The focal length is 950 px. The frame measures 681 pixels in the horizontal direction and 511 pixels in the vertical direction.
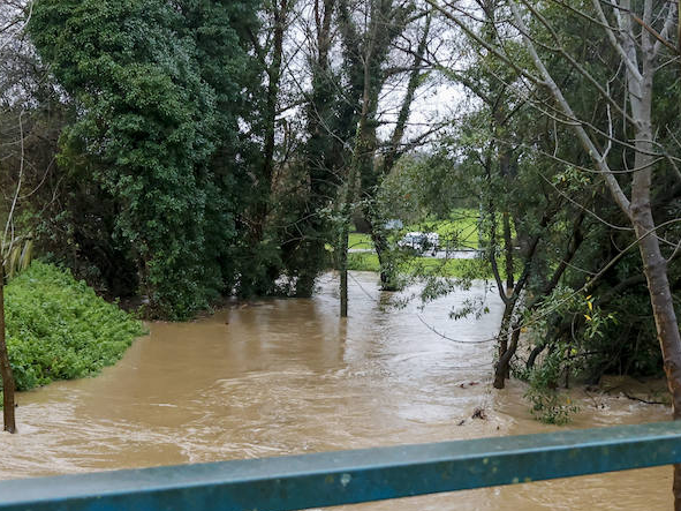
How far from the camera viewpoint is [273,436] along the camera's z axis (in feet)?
35.1

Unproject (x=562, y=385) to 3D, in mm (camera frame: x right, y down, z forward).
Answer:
(3042, 1781, 12687)

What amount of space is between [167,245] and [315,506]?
18.8 meters

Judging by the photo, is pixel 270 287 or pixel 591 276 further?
pixel 270 287

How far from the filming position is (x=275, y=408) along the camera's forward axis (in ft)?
39.9

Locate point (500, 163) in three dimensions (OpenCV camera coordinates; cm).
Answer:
(202, -115, 1192)

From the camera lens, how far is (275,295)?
2446cm

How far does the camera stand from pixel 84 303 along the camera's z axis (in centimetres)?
1745

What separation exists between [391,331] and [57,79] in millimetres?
8225

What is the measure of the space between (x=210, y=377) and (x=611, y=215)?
6.49 metres

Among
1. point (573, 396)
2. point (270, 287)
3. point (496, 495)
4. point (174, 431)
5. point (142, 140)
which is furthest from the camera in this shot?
point (270, 287)

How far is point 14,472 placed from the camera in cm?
885

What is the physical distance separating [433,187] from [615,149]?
116 inches

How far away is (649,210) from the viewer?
6.35 meters

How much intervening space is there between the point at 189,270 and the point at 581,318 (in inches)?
405

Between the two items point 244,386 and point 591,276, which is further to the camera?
point 244,386

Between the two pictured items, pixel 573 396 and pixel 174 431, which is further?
pixel 573 396

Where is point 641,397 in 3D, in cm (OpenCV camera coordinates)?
(412, 194, 1263)

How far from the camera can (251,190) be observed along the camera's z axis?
74.1 feet

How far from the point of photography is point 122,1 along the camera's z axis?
18464 mm

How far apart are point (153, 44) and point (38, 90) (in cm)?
296

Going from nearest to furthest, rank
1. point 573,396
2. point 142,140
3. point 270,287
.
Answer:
1. point 573,396
2. point 142,140
3. point 270,287

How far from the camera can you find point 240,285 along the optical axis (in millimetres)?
22914
